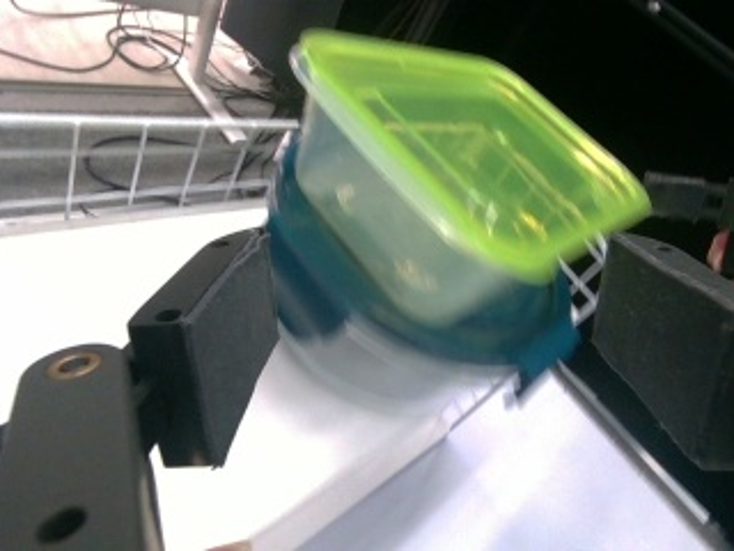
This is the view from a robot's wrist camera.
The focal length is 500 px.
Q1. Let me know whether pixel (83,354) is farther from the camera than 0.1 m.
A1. no

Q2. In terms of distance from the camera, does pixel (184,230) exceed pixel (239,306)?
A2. yes

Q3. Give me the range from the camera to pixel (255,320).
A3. 0.099 m

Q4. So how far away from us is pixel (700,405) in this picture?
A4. 0.076 m

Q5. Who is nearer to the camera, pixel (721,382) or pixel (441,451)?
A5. pixel (721,382)

